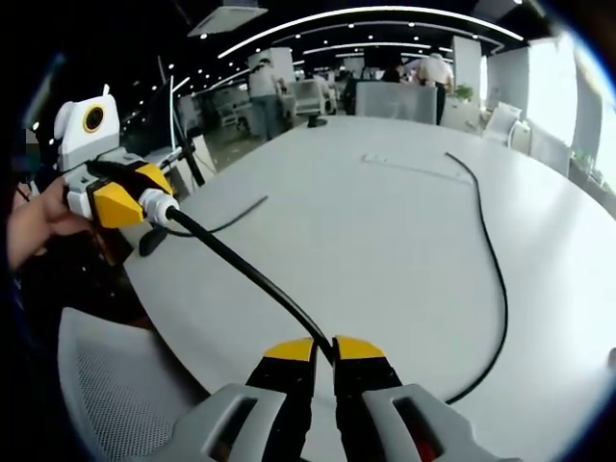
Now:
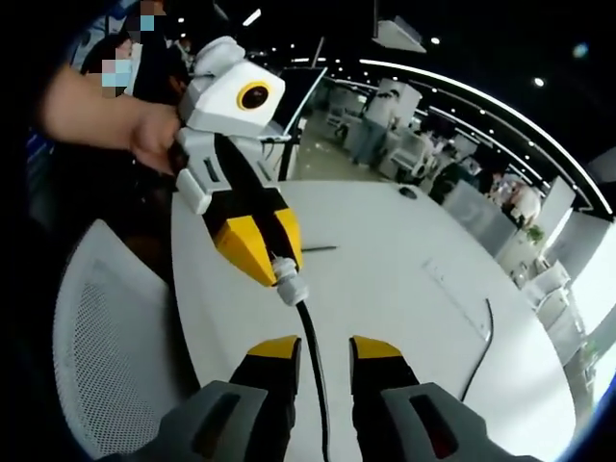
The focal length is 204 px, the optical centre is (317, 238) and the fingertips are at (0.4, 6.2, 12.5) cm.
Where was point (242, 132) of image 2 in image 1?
[103, 148]
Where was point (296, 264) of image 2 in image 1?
[164, 190]
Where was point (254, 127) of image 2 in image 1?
[110, 138]
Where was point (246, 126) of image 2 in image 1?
[103, 141]
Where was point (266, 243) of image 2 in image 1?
[127, 190]
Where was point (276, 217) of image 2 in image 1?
[137, 172]
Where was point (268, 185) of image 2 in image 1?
[130, 162]
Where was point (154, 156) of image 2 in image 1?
[63, 219]
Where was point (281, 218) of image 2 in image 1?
[142, 171]
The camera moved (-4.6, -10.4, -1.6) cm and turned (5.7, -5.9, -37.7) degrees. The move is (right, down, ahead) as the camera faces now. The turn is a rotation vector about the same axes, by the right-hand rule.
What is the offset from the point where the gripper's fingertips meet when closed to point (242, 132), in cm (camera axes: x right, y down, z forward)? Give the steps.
Match in image 1: (103, 148)
Lens distortion: too large to triangulate
Depth by eye ≈ 15.1 cm
Right of the camera ≈ -6.5 cm
Down from the camera ≈ -9.3 cm
Offset = (right, down, depth) − fingertips = (-6.5, -9.3, 15.1) − (0.4, 6.2, 12.5) = (-6.9, -15.5, 2.6) cm
Would the fingertips close on that exact spot? no
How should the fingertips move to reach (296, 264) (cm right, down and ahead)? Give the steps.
Match in image 1: (164, 190)
Lens distortion: too large to triangulate
Depth by eye ≈ 13.9 cm
Right of the camera = (x − centre x) × depth / focal length = (296 − 317) × 13.9 / 204 = -1.4 cm
Down from the camera = (y − centre y) × depth / focal length = (264 − 238) × 13.9 / 204 = 1.8 cm
Offset = (right, down, depth) − fingertips = (-1.4, 1.8, 13.9) − (0.4, 6.2, 12.5) = (-1.8, -4.4, 1.4) cm
Would the fingertips close on that exact spot? no
